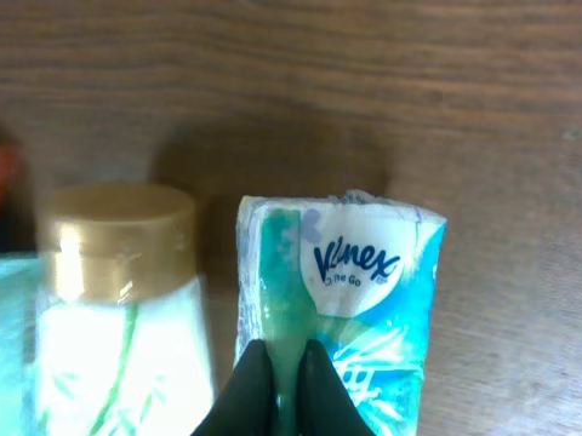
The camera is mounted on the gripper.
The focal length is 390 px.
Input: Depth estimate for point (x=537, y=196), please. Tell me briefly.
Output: Point (x=537, y=196) appears at a camera distance of 12.0 cm.
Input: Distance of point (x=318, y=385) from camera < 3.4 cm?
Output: Nope
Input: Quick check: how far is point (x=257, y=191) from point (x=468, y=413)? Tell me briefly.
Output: Point (x=257, y=191) and point (x=468, y=413) sit about 11.0 cm from each other.
